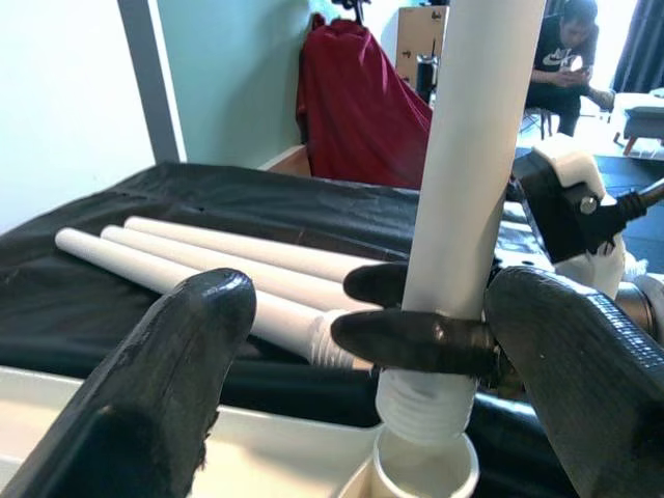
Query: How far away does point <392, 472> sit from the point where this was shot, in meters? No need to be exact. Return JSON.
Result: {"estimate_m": 0.22}
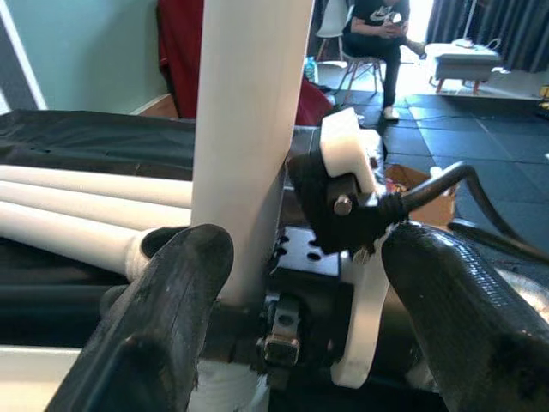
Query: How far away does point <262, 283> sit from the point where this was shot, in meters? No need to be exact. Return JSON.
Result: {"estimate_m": 0.15}
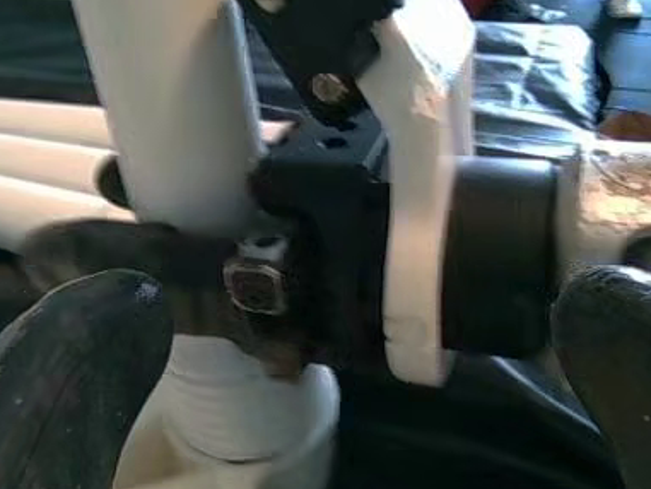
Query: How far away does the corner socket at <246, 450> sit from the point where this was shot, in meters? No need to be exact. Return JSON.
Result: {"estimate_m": 0.20}
